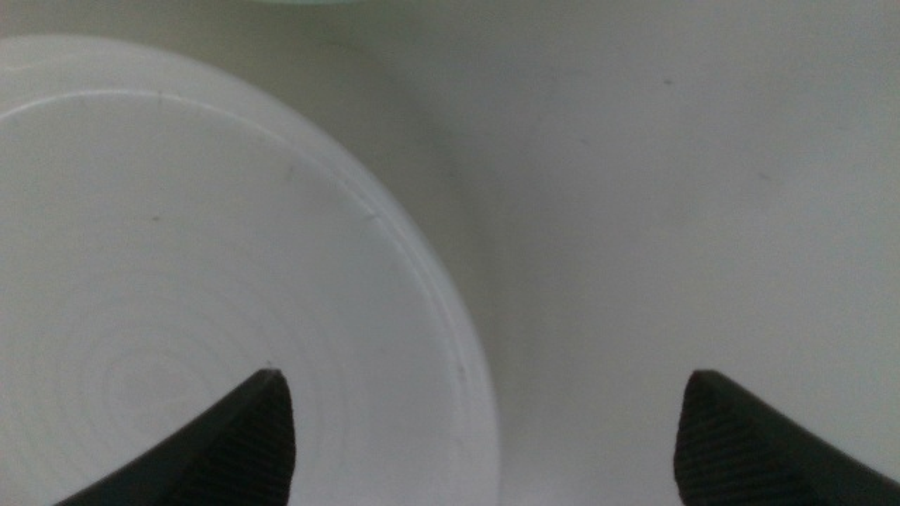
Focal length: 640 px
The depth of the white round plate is 0.166 meters.
